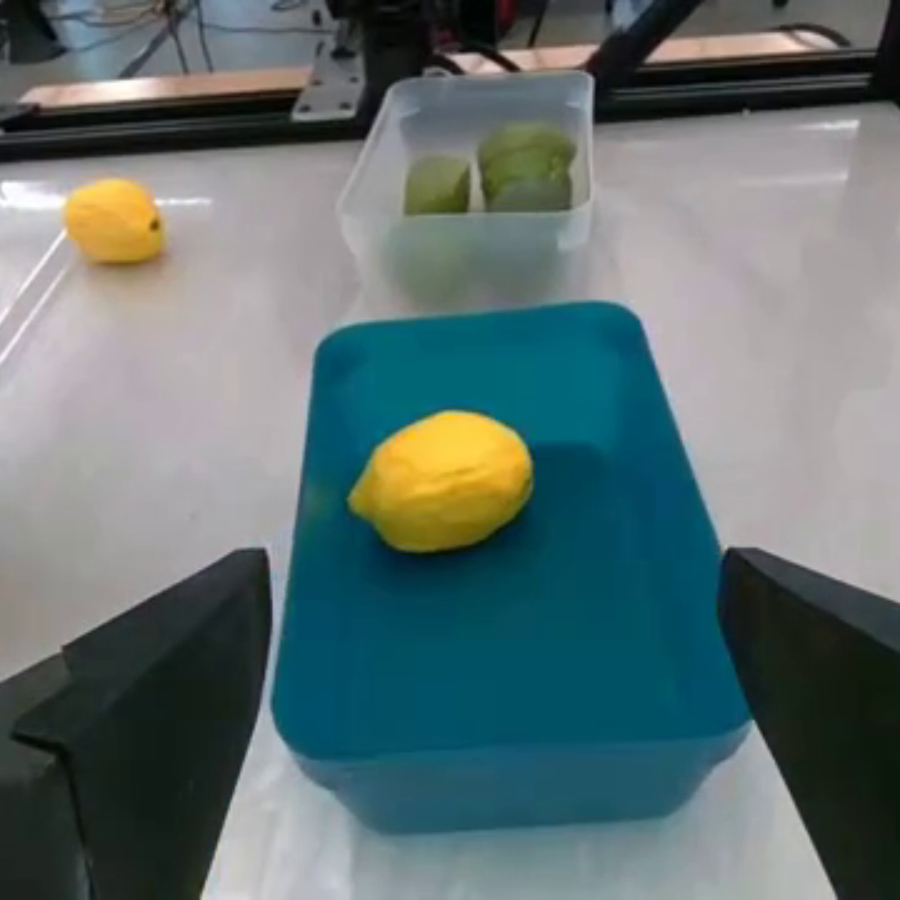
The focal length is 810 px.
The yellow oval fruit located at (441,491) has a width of 6.1 cm.
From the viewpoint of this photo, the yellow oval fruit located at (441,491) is 29.3 cm away.
